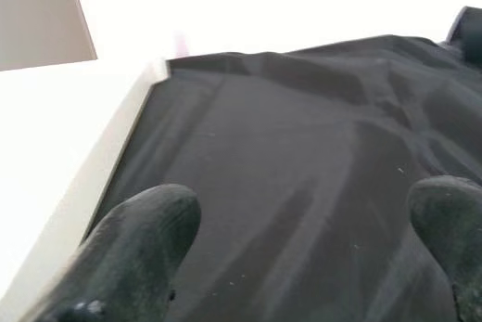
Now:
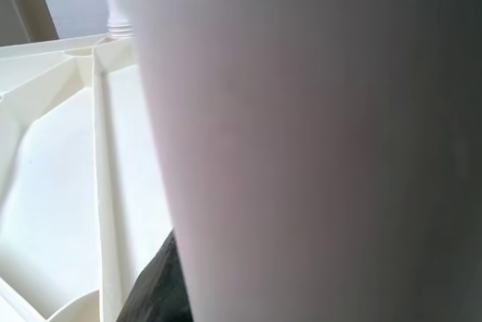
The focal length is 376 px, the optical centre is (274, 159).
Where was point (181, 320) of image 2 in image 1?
out of view
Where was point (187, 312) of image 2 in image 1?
out of view
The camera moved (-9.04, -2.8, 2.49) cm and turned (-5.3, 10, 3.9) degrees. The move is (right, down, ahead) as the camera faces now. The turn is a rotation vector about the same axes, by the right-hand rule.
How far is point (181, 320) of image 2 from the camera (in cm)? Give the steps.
In image 1: out of view, so can't triangulate
Depth by eye ≈ 6.0 cm
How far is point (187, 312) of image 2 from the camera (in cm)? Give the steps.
In image 1: out of view, so can't triangulate
Depth by eye ≈ 6.1 cm
